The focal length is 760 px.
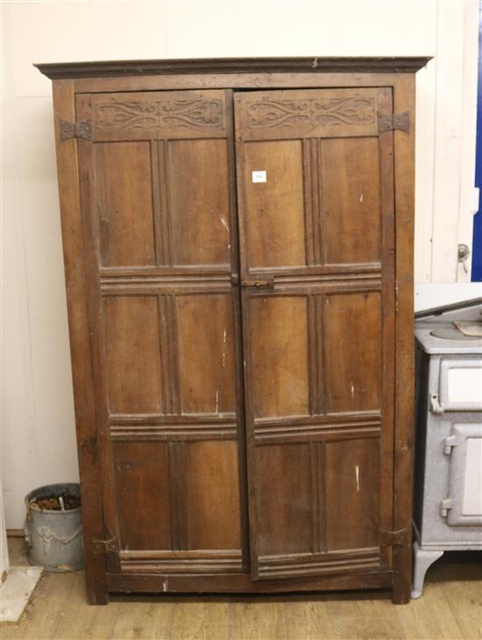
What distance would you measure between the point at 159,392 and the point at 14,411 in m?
0.97

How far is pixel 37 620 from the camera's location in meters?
2.79

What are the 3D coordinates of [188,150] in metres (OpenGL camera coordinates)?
(-0.17, 0.57, -2.52)

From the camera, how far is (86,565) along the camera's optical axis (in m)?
2.80

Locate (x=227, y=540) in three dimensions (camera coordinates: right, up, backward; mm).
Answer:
(-50, -808, -2768)

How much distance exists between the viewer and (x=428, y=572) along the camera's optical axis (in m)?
3.04

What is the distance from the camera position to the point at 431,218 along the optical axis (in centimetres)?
312

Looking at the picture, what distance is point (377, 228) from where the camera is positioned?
2.56 m

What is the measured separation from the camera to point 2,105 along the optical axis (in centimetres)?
311

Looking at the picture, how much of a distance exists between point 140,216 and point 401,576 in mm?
1613

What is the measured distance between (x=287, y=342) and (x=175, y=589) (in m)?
1.02

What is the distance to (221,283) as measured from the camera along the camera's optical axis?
2.59m

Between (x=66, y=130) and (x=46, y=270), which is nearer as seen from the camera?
(x=66, y=130)

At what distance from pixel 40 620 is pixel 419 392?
5.43 feet

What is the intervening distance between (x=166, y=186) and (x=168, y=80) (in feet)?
1.13

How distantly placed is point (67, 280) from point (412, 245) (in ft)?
3.89

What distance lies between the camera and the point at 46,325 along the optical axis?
3.25 metres

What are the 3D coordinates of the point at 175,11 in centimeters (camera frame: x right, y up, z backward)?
(-26, 123, -300)

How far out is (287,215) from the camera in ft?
8.33

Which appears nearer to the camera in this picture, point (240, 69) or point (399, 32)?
point (240, 69)

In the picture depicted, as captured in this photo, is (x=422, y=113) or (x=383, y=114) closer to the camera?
(x=383, y=114)
